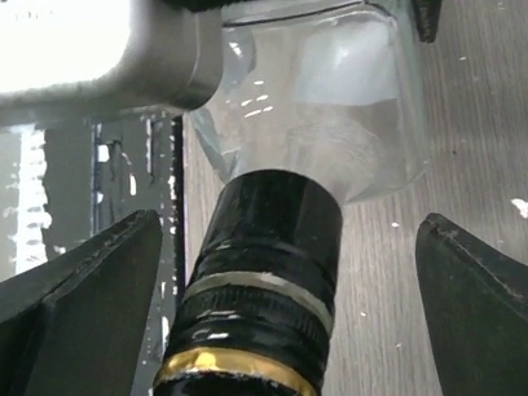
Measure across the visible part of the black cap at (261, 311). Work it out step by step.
True span ≈ 3.1 cm
Edges: (184, 299), (333, 324)
Span in pixels = √((333 - 184)² + (324 - 299)²) = 151 px
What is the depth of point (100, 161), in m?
0.372
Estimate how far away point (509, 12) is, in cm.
29.2
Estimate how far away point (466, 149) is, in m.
0.288
